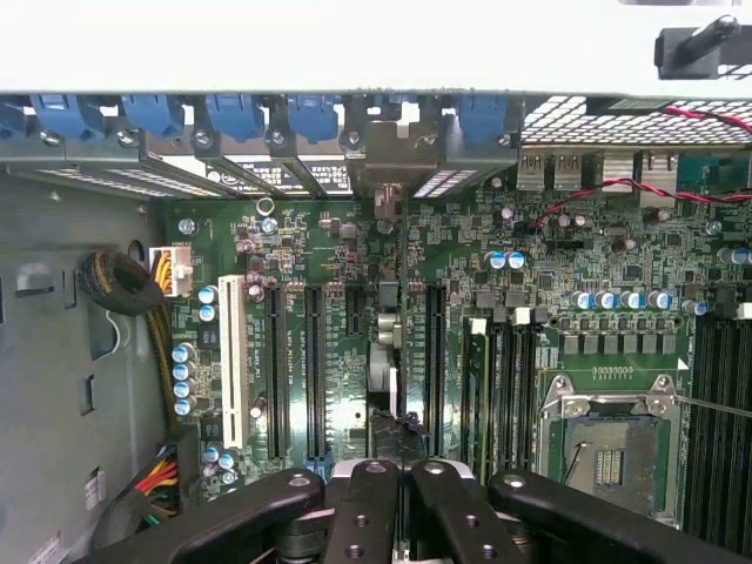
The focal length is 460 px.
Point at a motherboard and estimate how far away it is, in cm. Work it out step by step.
Pixel: (531, 329)
Endpoints: (172, 322), (694, 352)
Size in pixels = sqrt((694 - 172)^2 + (352 - 322)^2) = 523 px
Physical size: about 27.5 cm
Depth = focal length * physical size / size in pixels = 460 * 27.5 / 523 = 24.2 cm
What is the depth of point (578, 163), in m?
0.217
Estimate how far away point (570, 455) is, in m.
0.246
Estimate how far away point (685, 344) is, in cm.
24.3
